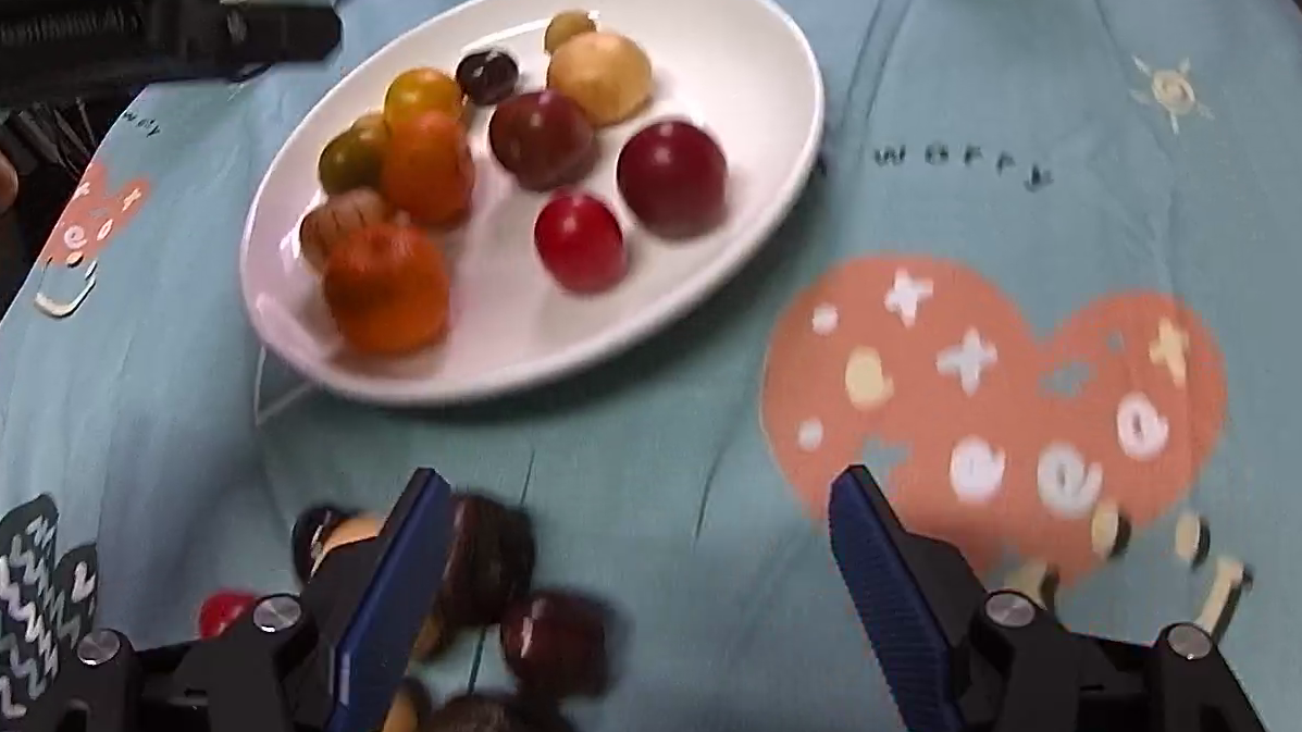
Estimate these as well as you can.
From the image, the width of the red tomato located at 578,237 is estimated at 2.8 centimeters.
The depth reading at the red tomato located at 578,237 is 21.2 centimeters.
